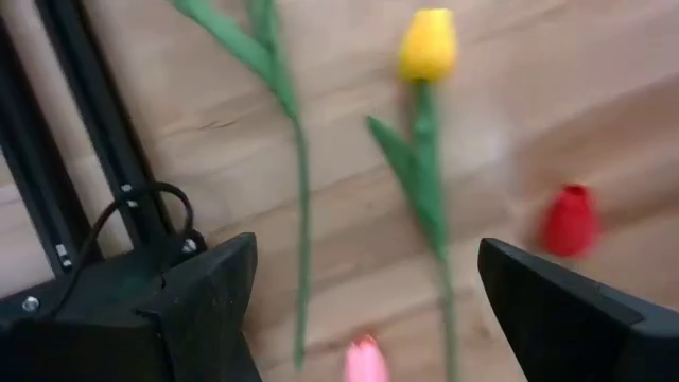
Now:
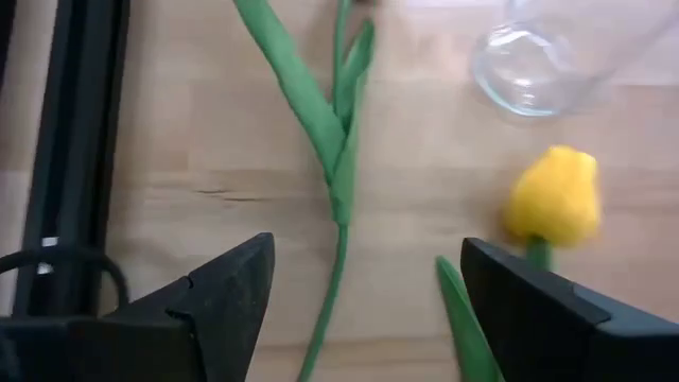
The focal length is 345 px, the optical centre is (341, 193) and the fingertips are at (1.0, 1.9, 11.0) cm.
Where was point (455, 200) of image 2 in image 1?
[367, 72]
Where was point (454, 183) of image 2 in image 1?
[361, 58]
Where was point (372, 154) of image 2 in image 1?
[299, 59]
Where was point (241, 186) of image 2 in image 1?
[222, 115]
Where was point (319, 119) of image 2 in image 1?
[249, 51]
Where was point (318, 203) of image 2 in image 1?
[274, 107]
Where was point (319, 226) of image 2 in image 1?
[280, 122]
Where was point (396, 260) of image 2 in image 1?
[339, 126]
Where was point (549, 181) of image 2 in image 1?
[417, 38]
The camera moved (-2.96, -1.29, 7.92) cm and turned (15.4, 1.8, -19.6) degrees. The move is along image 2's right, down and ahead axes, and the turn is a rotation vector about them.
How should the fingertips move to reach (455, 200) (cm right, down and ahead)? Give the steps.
Same point in image 1: (367, 72)
Lens distortion: small
With the camera's turn undone = (367, 72) rotated by (-15.4, -1.8, 19.6) degrees = (377, 181)
Parallax in x = 377 − 455 = -78 px
Pixels from centre = 377 − 341 = 36 px
Depth = (focal length × move right − pixels from centre × move ahead) ÷ parallax = (345 × (-2.96) − 36 × 7.92) ÷ (-78) = (-1021.2 − 285.12) ÷ (-78) = -1306.32 ÷ (-78) = 16.7 cm
Right of the camera = (x − centre x) × depth ÷ focal length = (455 − 341) × 16.7 ÷ 345 = 5.5 cm
Down from the camera = (y − centre y) × depth ÷ focal length = (200 − 193) × 16.7 ÷ 345 = 0.3 cm
Offset = (right, down, depth) − fingertips = (5.5, 0.3, 16.7) − (1.0, 1.9, 11.0) = (4.5, -1.6, 5.7) cm
If I closed now, would that point be between the fingertips? no
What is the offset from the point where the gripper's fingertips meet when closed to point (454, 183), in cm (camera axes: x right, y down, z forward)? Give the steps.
Same point in image 1: (361, 58)
Lens distortion: small
With the camera's turn undone = (361, 58) rotated by (-15.4, -1.8, 19.6) degrees = (376, 167)
Parallax in x = 376 − 454 = -78 px
Pixels from centre = 376 − 341 = 35 px
Depth = (focal length × move right − pixels from centre × move ahead) ÷ parallax = (345 × (-2.96) − 35 × 7.92) ÷ (-78) = (-1021.2 − 277.2) ÷ (-78) = -1298.4 ÷ (-78) = 16.6 cm
Right of the camera = (x − centre x) × depth ÷ focal length = (454 − 341) × 16.6 ÷ 345 = 5.4 cm
Down from the camera = (y − centre y) × depth ÷ focal length = (183 − 193) × 16.6 ÷ 345 = -0.5 cm
Offset = (right, down, depth) − fingertips = (5.4, -0.5, 16.6) − (1.0, 1.9, 11.0) = (4.4, -2.4, 5.6) cm
If I closed now, would that point be between the fingertips? no
